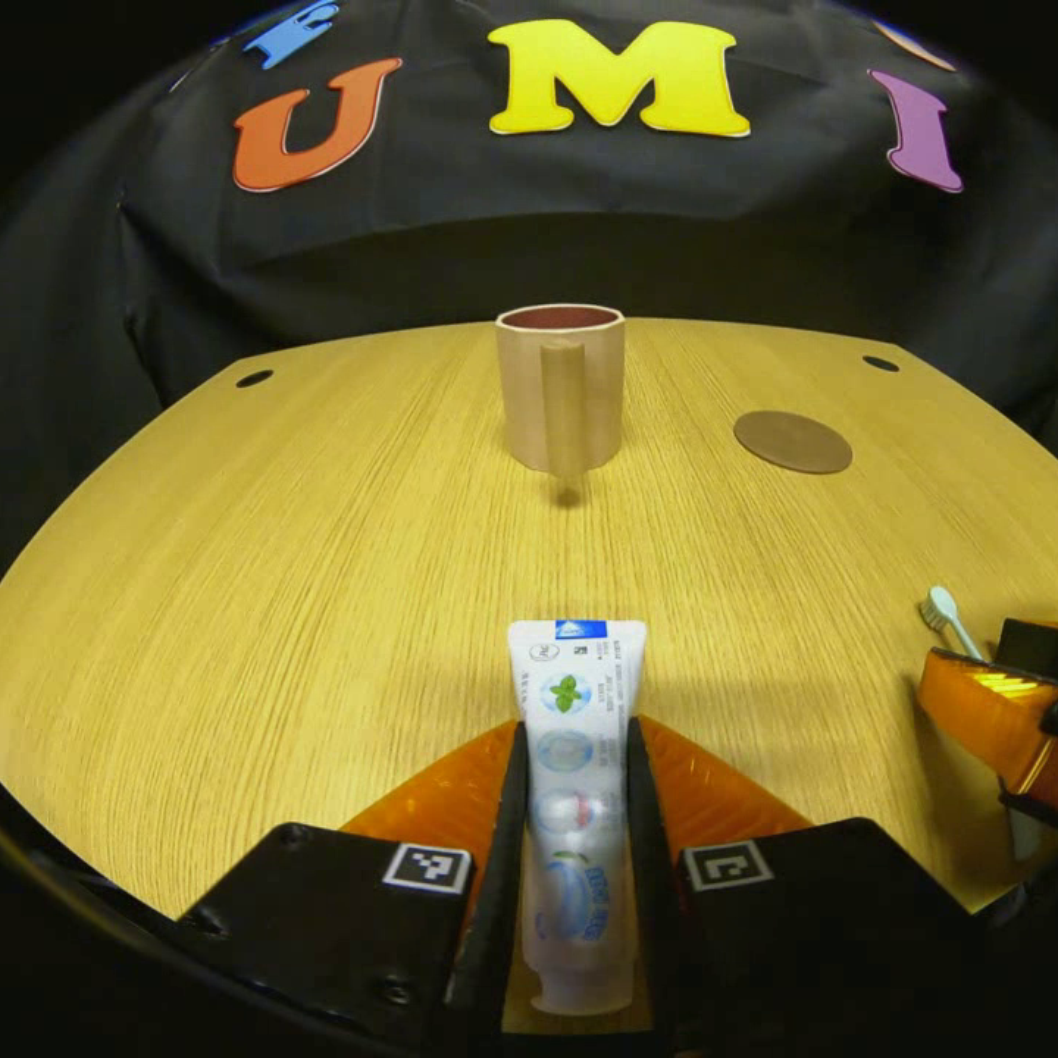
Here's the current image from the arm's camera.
**Question:** To pick up the cup, how wide is it across?
a. 11.5 centimeters b. 6.9 centimeters c. 19.2 centimeters d. 4.1 centimeters
**Answer:** b

**Question:** For this image, determine the depth of the cup.
a. 7.4 centimeters b. 15.2 centimeters c. 21.8 centimeters d. 10.6 centimeters
**Answer:** c

**Question:** closest to cam between the toothbrush @ 941,607 and the white toothpaste tube?
a. the toothbrush b. the white toothpaste tube
**Answer:** b

